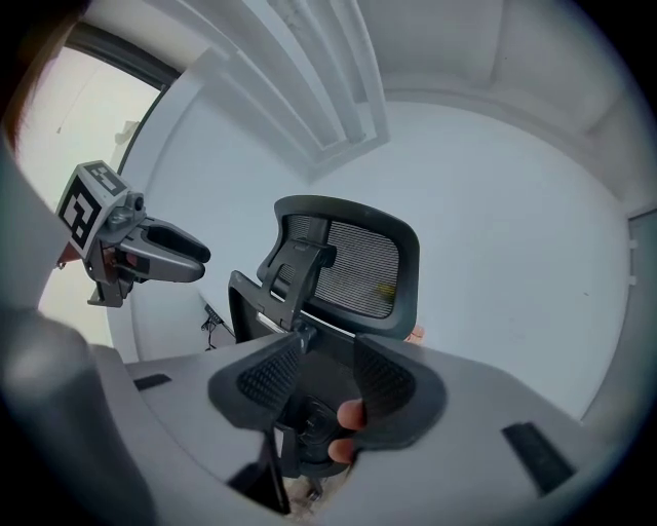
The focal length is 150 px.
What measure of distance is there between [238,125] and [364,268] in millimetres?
885

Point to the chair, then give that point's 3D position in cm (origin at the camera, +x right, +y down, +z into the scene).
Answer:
(353, 267), at (3.6, 1.1, 22.5)

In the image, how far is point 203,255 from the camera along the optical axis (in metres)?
0.199

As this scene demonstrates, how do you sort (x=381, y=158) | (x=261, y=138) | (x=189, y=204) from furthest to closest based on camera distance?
1. (x=381, y=158)
2. (x=261, y=138)
3. (x=189, y=204)

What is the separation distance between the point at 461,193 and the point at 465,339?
0.787m

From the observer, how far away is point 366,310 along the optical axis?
0.224 meters

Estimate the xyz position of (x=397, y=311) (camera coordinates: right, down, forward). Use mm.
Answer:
(102, 77, 214)

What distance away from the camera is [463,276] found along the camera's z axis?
2.101 ft

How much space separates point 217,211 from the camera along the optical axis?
0.618 meters

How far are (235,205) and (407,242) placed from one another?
80.3 centimetres

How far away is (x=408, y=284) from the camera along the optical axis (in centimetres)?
21.6

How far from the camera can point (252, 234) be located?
825 millimetres

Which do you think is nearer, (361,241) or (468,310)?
(361,241)

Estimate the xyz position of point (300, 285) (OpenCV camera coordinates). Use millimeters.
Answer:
(-34, 30, 180)

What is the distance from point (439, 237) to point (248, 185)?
1041 millimetres

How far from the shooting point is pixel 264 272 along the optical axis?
0.317 metres

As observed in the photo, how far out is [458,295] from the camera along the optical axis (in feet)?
2.102

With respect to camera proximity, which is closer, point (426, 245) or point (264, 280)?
point (264, 280)
